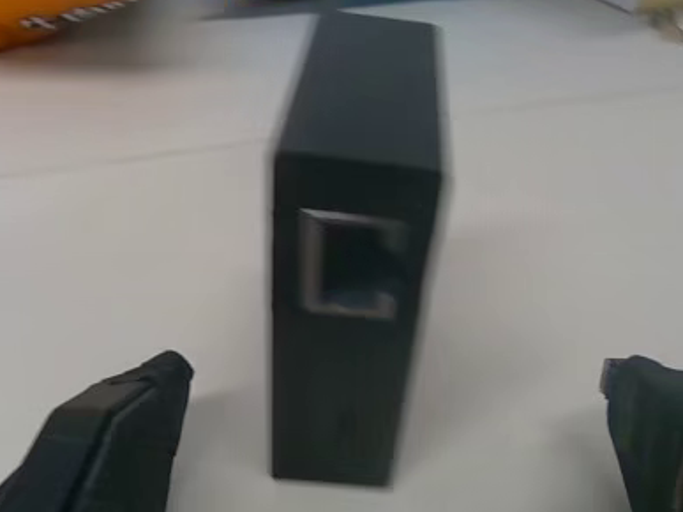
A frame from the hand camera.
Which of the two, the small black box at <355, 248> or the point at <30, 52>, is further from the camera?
It's the point at <30, 52>.

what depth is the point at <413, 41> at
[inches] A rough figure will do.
I'd estimate 4 inches.

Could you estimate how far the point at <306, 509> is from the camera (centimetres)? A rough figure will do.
The camera is 10 centimetres from the point at <306, 509>.

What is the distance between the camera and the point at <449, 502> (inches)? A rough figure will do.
Estimated at 4 inches.

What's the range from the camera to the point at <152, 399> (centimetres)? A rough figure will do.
9 centimetres.

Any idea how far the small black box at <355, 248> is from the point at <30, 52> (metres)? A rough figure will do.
My estimate is 0.22 metres.

